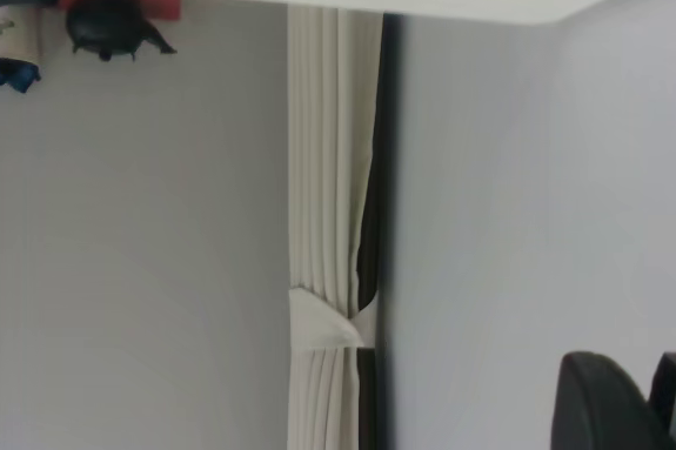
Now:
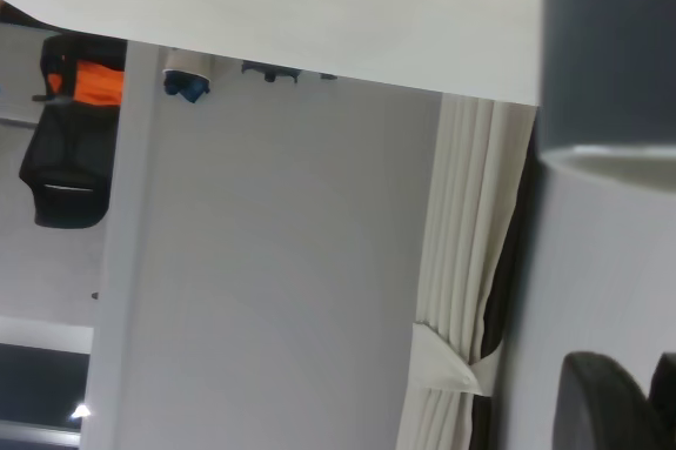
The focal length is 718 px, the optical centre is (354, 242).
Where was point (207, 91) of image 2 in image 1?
[38, 78]
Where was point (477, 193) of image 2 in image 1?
[335, 146]
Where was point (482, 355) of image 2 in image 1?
[360, 307]
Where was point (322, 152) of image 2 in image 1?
[173, 131]
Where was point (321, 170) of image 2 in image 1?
[174, 150]
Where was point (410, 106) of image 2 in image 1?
[258, 76]
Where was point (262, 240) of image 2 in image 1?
[120, 230]
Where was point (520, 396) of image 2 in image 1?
[400, 339]
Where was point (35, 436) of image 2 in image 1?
out of view
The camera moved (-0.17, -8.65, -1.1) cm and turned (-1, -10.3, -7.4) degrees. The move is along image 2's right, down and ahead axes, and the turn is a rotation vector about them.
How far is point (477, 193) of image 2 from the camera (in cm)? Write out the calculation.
Match in image 1: (335, 146)
Lens distortion: small
With the camera's turn undone = (335, 146) rotated by (1, 10.3, 7.4) degrees = (478, 139)
Shift in y = 139 - 193 = -54 px
Pixels from centre = 139 - 242 = -103 px
Depth = (focal length · move down - pixels from centre · move ahead) / shift = (718 · (-8.65) - (-103) · (-1.1)) / (-54) = (-6210.7 - 113.3) / (-54) = -6324 / (-54) = 117.1 cm
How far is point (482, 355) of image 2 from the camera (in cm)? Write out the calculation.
Match in image 1: (360, 307)
Lens distortion: small
With the camera's turn undone = (360, 307) rotated by (1, 10.3, 7.4) degrees = (482, 304)
Shift in y = 304 - 355 = -51 px
Pixels from centre = 304 - 242 = 62 px
Depth = (focal length · move down - pixels from centre · move ahead) / shift = (718 · (-8.65) - 62 · (-1.1)) / (-51) = (-6210.7 - (-68.2)) / (-51) = -6142.5 / (-51) = 120.4 cm
